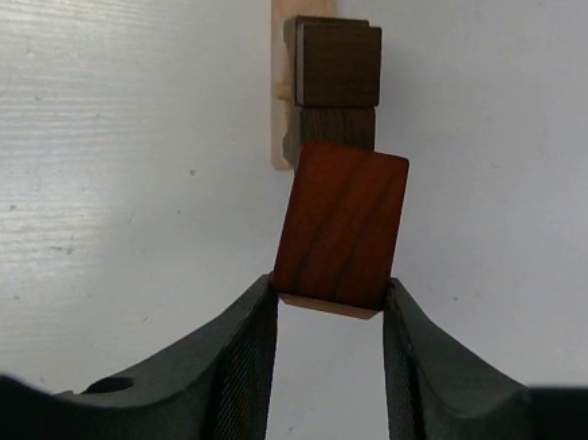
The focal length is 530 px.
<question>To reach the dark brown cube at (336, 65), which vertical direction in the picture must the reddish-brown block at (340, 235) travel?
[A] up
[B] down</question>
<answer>A</answer>
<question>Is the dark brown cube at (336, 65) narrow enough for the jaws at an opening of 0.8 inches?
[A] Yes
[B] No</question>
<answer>B</answer>
